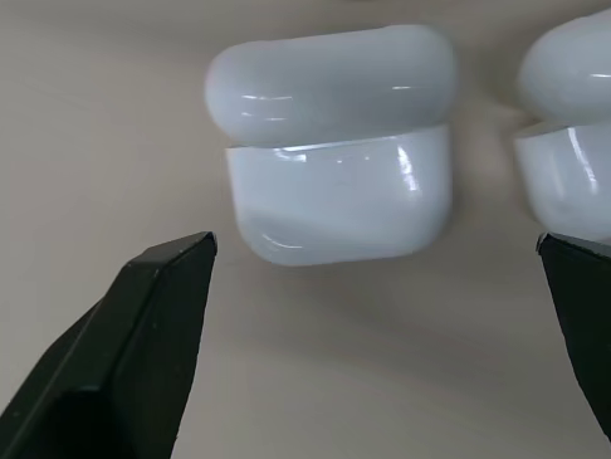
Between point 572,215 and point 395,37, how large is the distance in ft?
0.177

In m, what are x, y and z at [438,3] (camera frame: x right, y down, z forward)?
(0.031, -0.053, 0.112)

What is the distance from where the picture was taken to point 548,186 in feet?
0.341

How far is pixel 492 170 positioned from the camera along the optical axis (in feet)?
0.387

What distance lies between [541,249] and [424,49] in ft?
0.148

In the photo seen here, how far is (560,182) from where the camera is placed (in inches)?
4.03

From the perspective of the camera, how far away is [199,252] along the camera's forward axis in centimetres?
9.2

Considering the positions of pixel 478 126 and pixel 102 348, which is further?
pixel 478 126

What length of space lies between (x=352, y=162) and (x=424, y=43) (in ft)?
0.091

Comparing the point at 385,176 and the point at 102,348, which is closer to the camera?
the point at 102,348

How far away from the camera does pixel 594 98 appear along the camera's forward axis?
0.292 feet

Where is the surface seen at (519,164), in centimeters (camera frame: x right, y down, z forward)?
(5.0, -1.5, 11.3)

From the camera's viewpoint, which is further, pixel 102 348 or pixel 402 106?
pixel 402 106

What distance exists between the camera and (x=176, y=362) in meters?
0.078

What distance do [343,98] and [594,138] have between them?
5.2 centimetres

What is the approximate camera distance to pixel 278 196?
0.356 ft

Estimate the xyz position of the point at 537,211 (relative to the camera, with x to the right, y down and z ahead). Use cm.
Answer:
(5.2, -0.4, 10.9)

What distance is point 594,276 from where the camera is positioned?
0.264ft

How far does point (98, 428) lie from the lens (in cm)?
6.2

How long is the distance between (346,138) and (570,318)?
0.182 ft

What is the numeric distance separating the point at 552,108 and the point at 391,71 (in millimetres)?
33
